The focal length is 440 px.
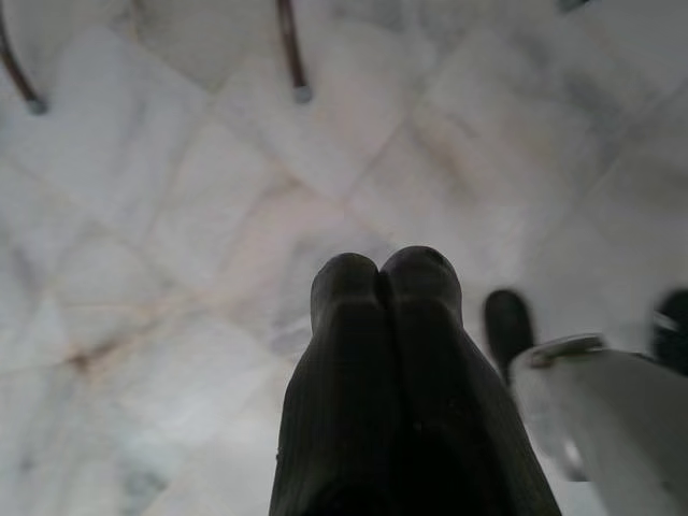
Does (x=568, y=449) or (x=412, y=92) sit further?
(x=412, y=92)

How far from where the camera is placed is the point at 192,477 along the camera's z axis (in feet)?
2.343

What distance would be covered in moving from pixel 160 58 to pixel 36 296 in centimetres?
45.8

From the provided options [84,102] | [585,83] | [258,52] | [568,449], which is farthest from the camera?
[84,102]

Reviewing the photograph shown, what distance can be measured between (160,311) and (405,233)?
412 millimetres

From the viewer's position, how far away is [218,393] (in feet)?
2.299

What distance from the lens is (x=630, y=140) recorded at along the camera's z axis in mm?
601

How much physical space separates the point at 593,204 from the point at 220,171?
55.1cm

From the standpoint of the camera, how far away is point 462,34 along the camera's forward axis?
0.632 meters

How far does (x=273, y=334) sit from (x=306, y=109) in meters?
0.350

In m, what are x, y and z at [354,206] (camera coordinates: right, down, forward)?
(0.012, -0.075, 0.658)

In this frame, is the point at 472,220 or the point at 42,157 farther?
the point at 42,157

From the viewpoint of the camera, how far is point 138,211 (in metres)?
0.716

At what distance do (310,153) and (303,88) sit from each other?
0.302ft

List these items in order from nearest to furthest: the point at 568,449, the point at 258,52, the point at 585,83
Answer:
the point at 568,449 < the point at 585,83 < the point at 258,52

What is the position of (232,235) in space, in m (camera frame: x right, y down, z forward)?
(-0.178, -0.034, 0.687)

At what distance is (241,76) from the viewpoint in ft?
2.232

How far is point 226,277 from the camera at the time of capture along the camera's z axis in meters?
0.692

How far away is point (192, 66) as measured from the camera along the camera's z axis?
2.291ft

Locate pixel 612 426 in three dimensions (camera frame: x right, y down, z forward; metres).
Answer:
(0.136, 0.087, 0.224)

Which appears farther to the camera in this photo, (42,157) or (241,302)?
(42,157)

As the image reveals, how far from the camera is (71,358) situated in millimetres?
743

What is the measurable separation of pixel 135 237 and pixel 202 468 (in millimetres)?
392
